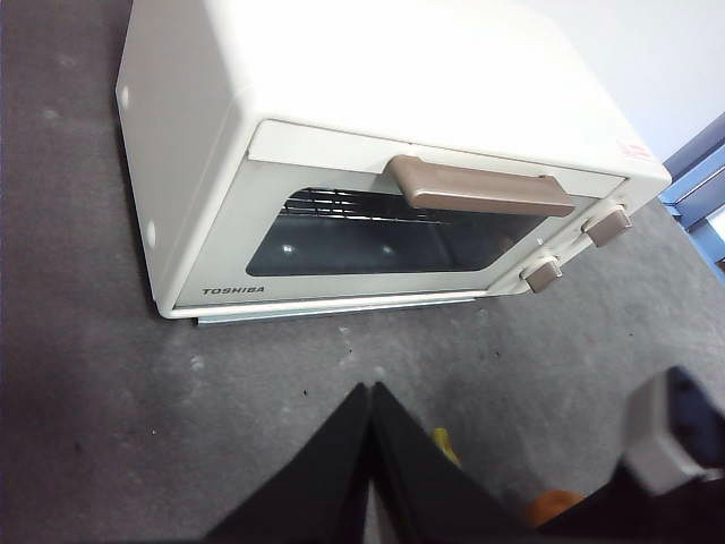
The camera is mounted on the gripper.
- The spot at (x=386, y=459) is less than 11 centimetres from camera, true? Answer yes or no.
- yes
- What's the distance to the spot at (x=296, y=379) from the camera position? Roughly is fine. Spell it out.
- thirty-eight centimetres
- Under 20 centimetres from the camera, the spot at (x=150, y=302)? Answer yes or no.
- no
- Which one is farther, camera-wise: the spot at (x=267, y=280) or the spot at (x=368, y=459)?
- the spot at (x=267, y=280)
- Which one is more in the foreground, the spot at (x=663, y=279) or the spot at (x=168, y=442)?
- the spot at (x=168, y=442)
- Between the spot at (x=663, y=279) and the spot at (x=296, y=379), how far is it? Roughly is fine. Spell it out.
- sixty-six centimetres
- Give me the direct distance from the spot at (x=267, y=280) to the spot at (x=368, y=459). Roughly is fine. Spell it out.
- twenty-four centimetres
